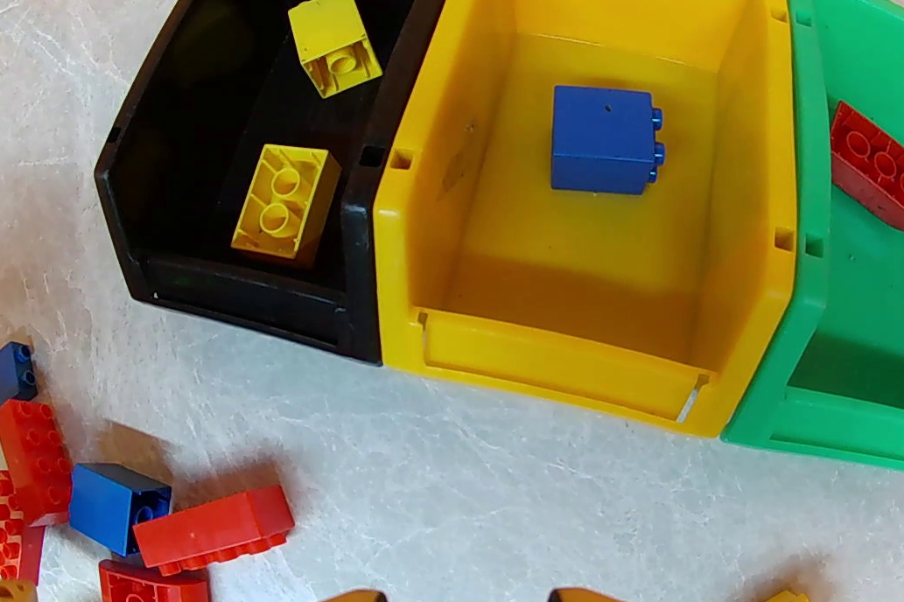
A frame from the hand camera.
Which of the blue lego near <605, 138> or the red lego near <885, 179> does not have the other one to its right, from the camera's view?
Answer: the red lego
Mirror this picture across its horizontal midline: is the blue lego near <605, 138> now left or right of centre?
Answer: right
